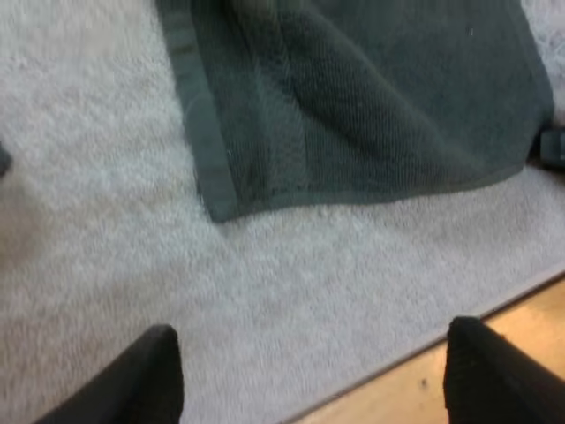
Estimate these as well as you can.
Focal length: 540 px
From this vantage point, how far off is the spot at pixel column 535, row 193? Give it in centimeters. 39.4 cm.
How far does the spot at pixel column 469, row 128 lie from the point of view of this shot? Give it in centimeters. 37.3 cm.
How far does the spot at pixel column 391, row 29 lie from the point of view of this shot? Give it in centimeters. 35.6 cm.
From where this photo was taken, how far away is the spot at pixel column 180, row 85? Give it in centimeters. 31.3 cm.
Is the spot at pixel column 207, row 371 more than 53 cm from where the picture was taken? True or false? False.
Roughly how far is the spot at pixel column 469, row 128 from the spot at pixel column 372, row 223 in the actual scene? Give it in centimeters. 9.9 cm.
